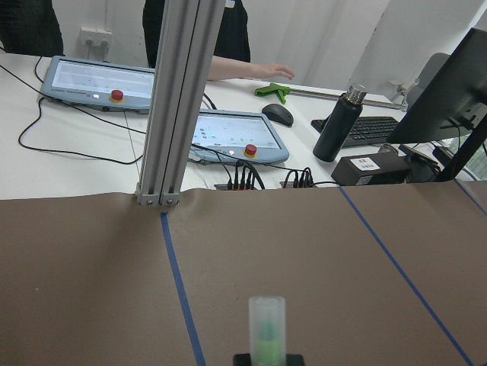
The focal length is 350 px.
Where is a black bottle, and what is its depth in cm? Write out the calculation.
Position in the image: (347, 110)
Endpoints: (321, 158), (360, 85)
Apparent size = √((360 − 321)² + (158 − 85)²) = 83 px
Actual size ≈ 22.8 cm
Distance = focal length × actual size / apparent size = 350 × 22.8 / 83 = 96.1 cm
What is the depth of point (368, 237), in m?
0.68
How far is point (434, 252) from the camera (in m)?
0.70
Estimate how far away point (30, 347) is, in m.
0.38
